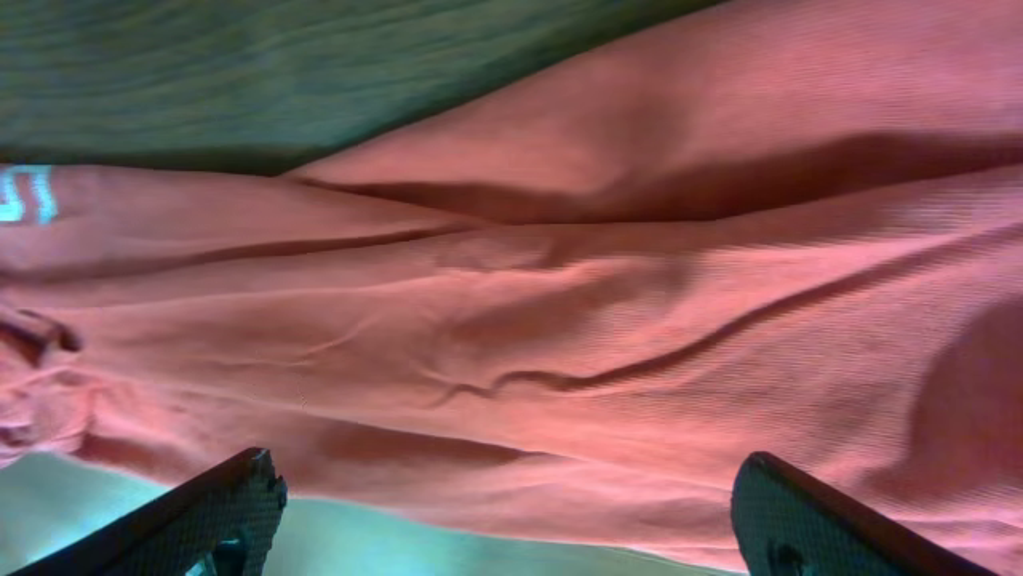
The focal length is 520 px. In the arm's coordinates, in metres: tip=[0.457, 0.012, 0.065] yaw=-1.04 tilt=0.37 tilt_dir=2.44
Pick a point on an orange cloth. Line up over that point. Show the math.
Orange cloth: pixel (656, 271)
Going straight down, the gripper lands at: (569, 337)
Offset right in the image ≈ 0.018 m
Offset up in the image ≈ 0.022 m
Image right, in the arm's axes = (cos(yaw), sin(yaw)) = (cos(-1.04), sin(-1.04)) = (0.506, -0.862)
Image up, in the arm's axes = (-sin(yaw), cos(yaw)) = (0.862, 0.506)
Move = offset right × image right + offset up × image up = 0.018 × (0.506, -0.862) + 0.022 × (0.862, 0.506) = (0.028, -0.004) m
New position = tip + move = (0.457, 0.012) + (0.028, -0.004) = (0.485, 0.008) m
Length of the move = √(0.028² + (-0.004)²) = 0.028 m
Lined up before the move (within 0.02 m)? 0.028 ≥ 0.02, so no
